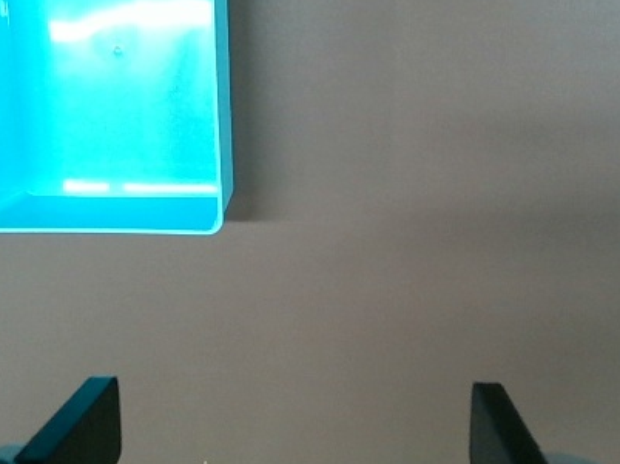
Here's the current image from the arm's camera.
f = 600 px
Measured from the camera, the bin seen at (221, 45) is 0.537 meters away.
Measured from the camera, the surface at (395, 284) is 0.638 meters away.
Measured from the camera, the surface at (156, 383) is 0.687 meters away.
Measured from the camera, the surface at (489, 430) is 0.134 meters away.
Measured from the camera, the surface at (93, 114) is 0.611 meters away.
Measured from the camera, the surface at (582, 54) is 0.561 meters away.
